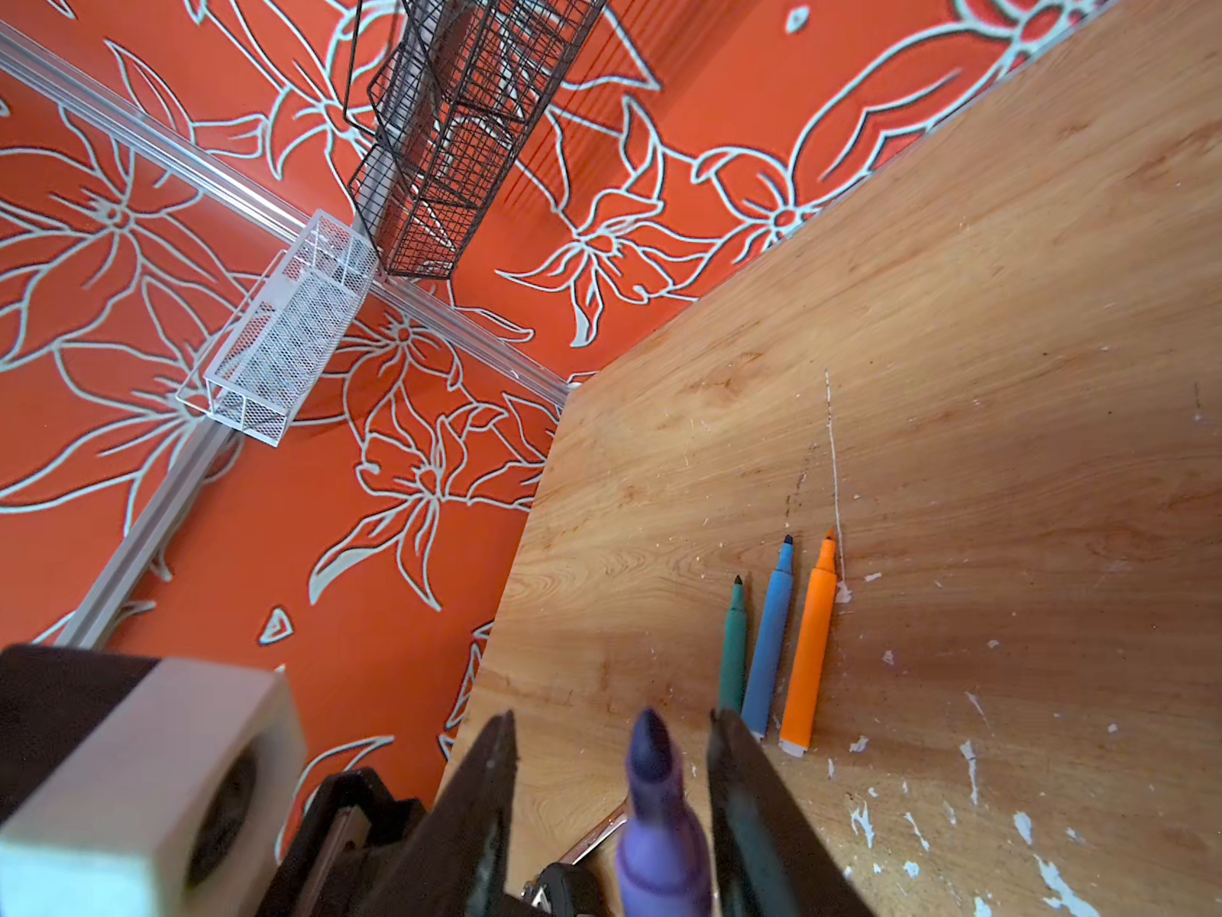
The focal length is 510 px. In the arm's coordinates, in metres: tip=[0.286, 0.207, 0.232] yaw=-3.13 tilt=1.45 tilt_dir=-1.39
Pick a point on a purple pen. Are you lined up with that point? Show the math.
Purple pen: at (658, 834)
Spot straight below the gripper: (1122, 911)
Offset right in the picture ≈ 0.013 m (measured parallel to the ground, though from here the point appears left of the landing spot)
Offset up in the picture ≈ -0.017 m (measured parallel to the ground, though from here the point appears above the landing spot)
Picture right, in the arm's axes = (cos(yaw), sin(yaw)) = (cos(-3.13), sin(-3.13)) = (-1.000, -0.012)
Picture up, in the arm's axes = (-sin(yaw), cos(yaw)) = (0.012, -1.000)
Move = offset right × picture right + offset up × picture up = 0.013 × (-1.000, -0.012) + (-0.017) × (0.012, -1.000) = (-0.013, 0.017) m
New position = tip + move = (0.286, 0.207) + (-0.013, 0.017) = (0.273, 0.224) m
Distance to move = √((-0.013)² + 0.017²) = 0.021 m
Lined up (within 0.02 m)? 0.021 ≥ 0.02, so no
